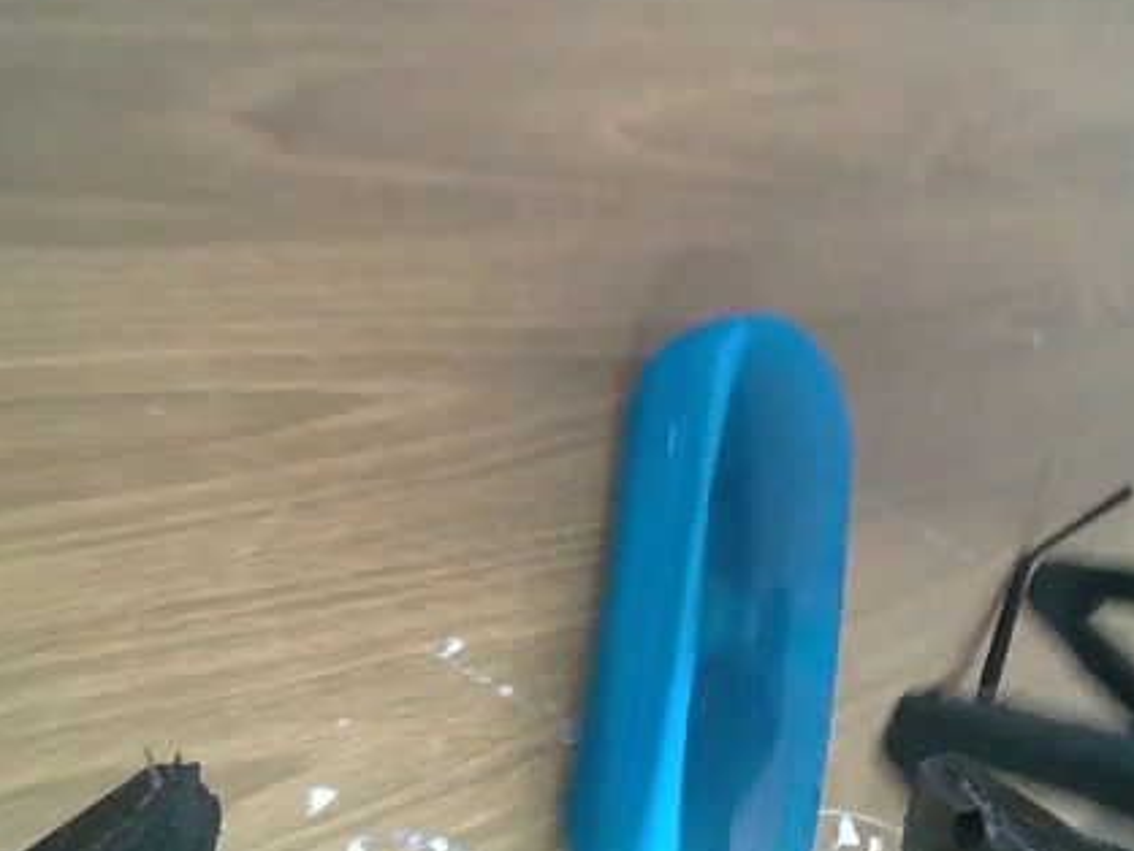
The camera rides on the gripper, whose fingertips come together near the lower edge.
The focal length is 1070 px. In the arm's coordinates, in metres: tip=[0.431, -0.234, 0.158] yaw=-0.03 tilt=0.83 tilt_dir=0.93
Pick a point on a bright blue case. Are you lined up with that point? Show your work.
Bright blue case: pixel (709, 708)
Where the gripper would land if lowered straight down: (178, 742)
Offset right in the image ≈ 0.121 m
Offset up in the image ≈ 0.004 m
Image right, in the arm's axes = (cos(yaw), sin(yaw)) = (cos(-0.03), sin(-0.03)) = (1.000, -0.030)
Image up, in the arm's axes = (-sin(yaw), cos(yaw)) = (0.030, 1.000)
Move = offset right * image right + offset up * image up = 0.121 * (1.000, -0.030) + 0.004 * (0.030, 1.000) = (0.121, 0.000) m
Goal = tip + move = (0.431, -0.234) + (0.121, 0.000) = (0.552, -0.234) m
Length of the move = sqrt(0.121^2 + 0.000^2) = 0.121 m
Lined up (within 0.02 m)? 0.121 >= 0.02, so no
